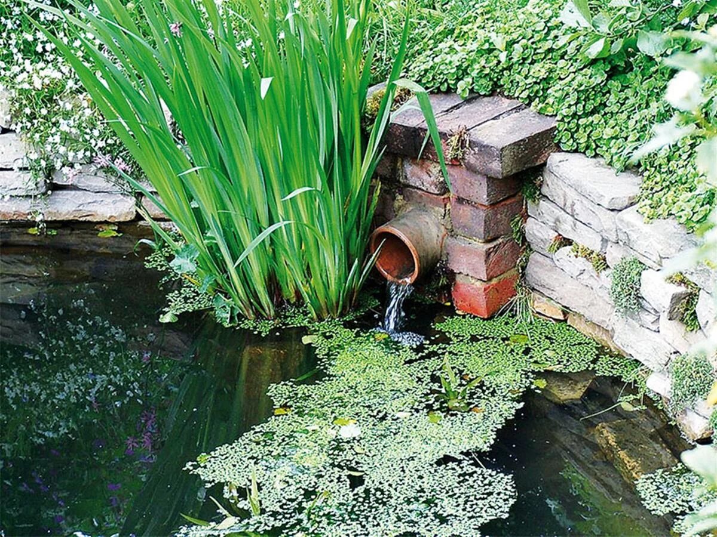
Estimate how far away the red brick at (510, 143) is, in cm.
315.8
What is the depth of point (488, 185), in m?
3.291
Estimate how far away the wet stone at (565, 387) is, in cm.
309.2
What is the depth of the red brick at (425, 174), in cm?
345.5
